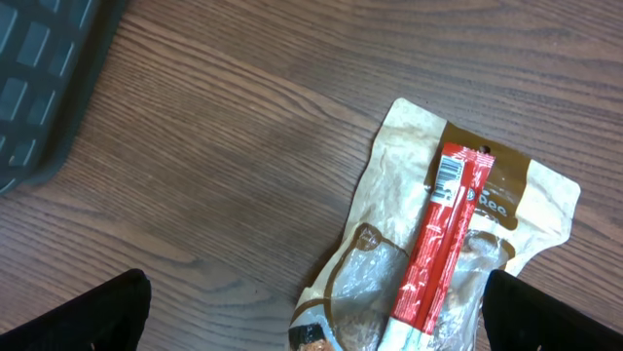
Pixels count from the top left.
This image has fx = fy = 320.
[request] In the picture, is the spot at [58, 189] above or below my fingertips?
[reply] above
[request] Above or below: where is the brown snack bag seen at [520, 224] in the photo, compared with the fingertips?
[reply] above
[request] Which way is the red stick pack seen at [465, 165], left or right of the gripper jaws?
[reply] right
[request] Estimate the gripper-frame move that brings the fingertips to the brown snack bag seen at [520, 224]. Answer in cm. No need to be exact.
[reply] right 15, down 6, forward 12
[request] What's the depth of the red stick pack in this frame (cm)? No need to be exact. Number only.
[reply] 21
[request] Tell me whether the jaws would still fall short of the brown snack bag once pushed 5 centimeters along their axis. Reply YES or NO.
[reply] YES
